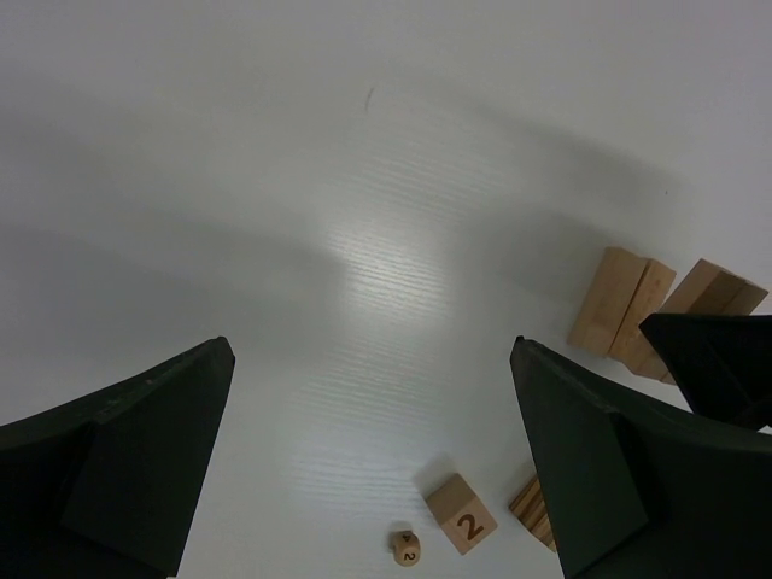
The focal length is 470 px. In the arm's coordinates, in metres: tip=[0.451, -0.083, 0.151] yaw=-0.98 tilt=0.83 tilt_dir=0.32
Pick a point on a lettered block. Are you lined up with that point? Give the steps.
Lettered block: pixel (460, 512)
Going straight down, the gripper lands at: (312, 304)
Error right in the image ~ 0.086 m
Error up in the image ~ -0.131 m
Image right, in the arm's axes = (cos(yaw), sin(yaw)) = (cos(-0.98), sin(-0.98)) = (0.557, -0.830)
Image up, in the arm's axes = (-sin(yaw), cos(yaw)) = (0.830, 0.557)
Move = error right * image right + error up * image up = 0.086 * (0.557, -0.830) + (-0.131) * (0.830, 0.557) = (-0.061, -0.144) m
Goal = tip + move = (0.451, -0.083) + (-0.061, -0.144) = (0.390, -0.227) m
Distance to move = sqrt((-0.061)**2 + (-0.144)**2) = 0.156 m
Lined up (within 0.02 m)? 0.156 >= 0.02, so no
